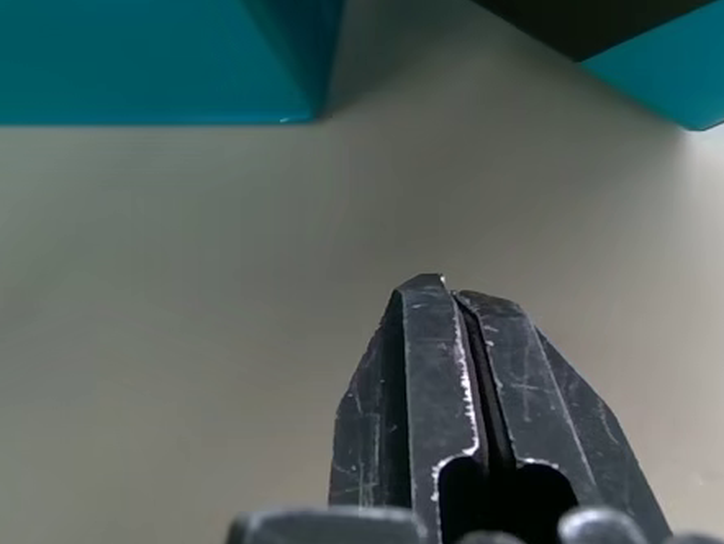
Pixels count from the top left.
Of pixel (675, 243) and pixel (588, 15), the one in front from the camera's view is pixel (588, 15).
The extra depth of pixel (696, 244) over pixel (557, 441) is 8.4cm.
The photo places pixel (585, 64) at a depth of 14.1cm.
Of pixel (721, 113) and pixel (423, 366), the one farther from the camera is pixel (721, 113).
